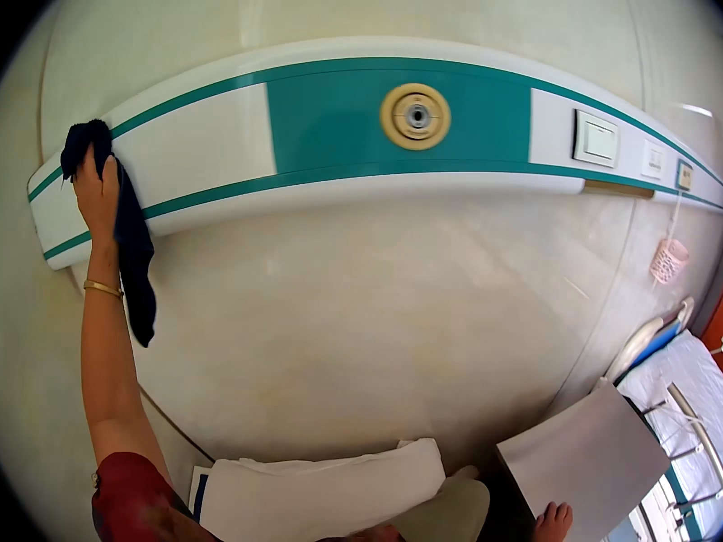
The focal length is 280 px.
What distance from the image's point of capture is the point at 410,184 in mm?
315

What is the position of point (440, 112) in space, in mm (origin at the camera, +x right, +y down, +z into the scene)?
(78, -160, 240)

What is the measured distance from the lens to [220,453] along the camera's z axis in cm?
59.0

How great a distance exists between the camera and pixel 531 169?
287 mm

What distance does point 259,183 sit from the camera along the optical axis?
261mm

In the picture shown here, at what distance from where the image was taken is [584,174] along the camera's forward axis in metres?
0.29

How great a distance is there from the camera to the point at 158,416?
451mm

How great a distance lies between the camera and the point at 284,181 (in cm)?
26.3

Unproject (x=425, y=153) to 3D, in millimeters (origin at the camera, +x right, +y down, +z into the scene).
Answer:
(65, -121, 264)

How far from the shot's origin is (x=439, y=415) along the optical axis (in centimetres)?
61.5

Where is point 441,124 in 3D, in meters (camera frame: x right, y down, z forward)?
(0.079, -0.150, 0.246)

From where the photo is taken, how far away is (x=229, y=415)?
0.52 m
